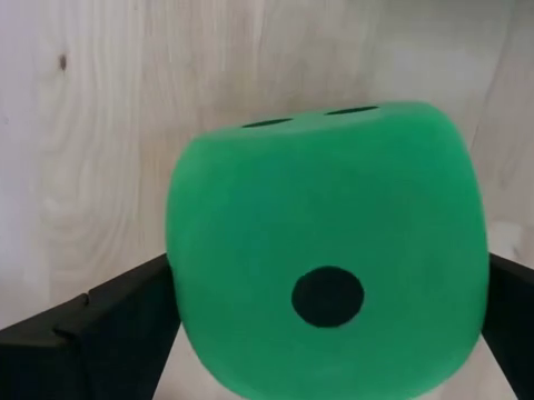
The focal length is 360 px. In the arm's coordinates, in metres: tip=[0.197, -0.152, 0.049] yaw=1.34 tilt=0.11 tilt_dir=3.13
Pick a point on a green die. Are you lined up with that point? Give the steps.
Green die: at (276, 196)
Spot straight below the gripper: (323, 261)
Offset right in the image ≈ -0.012 m
Offset up in the image ≈ 0.027 m
Image right, in the arm's axes = (cos(yaw), sin(yaw)) = (cos(1.34), sin(1.34)) = (0.229, 0.973)
Image up, in the arm's axes = (-sin(yaw), cos(yaw)) = (-0.973, 0.229)
Move = offset right × image right + offset up × image up = -0.012 × (0.229, 0.973) + 0.027 × (-0.973, 0.229) = (-0.029, -0.005) m
Goal = tip + move = (0.197, -0.152) + (-0.029, -0.005) = (0.168, -0.157) m
Distance to move = √((-0.029)² + (-0.005)²) = 0.029 m
Lined up (within 0.02 m)? 0.029 ≥ 0.02, so no
